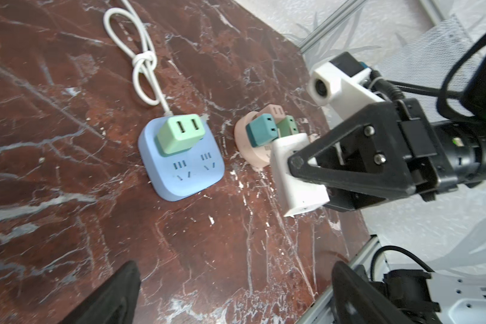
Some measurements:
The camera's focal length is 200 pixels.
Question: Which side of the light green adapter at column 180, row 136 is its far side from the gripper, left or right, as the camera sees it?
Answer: left

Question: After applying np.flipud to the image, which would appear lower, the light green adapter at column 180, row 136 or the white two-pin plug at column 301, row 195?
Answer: the light green adapter

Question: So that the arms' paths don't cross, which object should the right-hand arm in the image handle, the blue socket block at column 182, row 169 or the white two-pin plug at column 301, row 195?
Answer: the white two-pin plug

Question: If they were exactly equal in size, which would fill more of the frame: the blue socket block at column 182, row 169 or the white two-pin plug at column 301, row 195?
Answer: the white two-pin plug

